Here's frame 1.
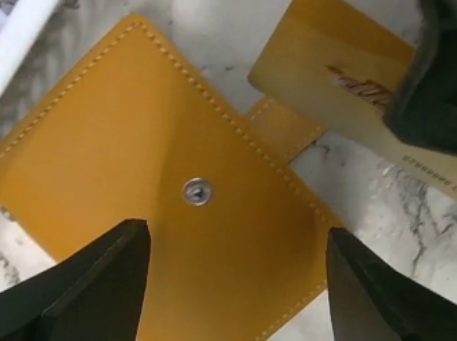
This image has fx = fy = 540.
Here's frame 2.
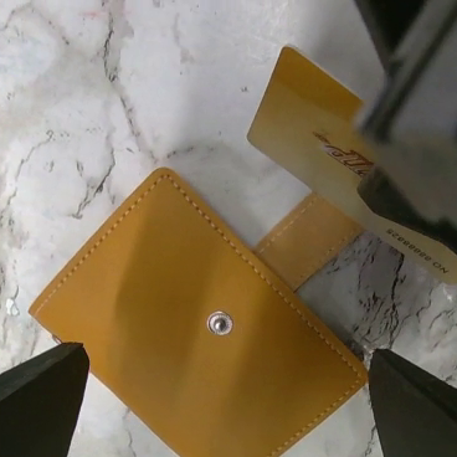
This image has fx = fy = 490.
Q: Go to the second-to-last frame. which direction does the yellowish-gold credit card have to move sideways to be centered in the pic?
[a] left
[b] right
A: a
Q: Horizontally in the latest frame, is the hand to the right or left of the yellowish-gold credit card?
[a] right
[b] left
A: b
